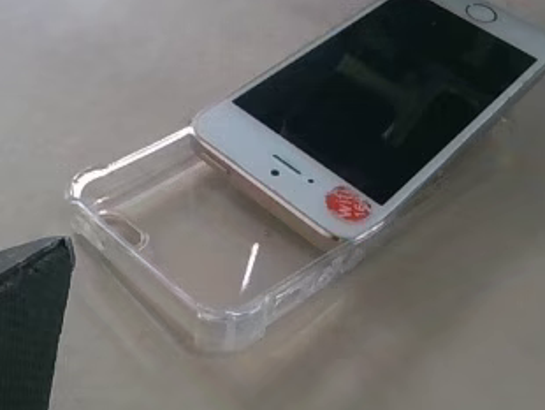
* **distance camera to the point at (363, 13):** 220 mm
* **the white smartphone at (389, 99) depth value:** 197 mm
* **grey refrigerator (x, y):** not visible
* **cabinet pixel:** cabinet not visible
